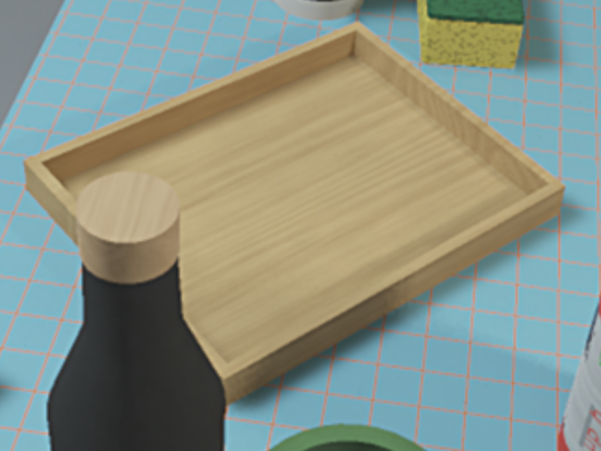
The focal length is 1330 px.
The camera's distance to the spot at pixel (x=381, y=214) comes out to 730 mm.
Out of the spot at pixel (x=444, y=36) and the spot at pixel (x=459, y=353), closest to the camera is the spot at pixel (x=459, y=353).
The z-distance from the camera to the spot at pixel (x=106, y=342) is 419 mm.
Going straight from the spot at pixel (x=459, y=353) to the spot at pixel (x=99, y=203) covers 309 mm.
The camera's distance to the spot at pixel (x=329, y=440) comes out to 566 mm.
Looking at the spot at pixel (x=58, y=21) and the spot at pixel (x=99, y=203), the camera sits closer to the spot at pixel (x=99, y=203).
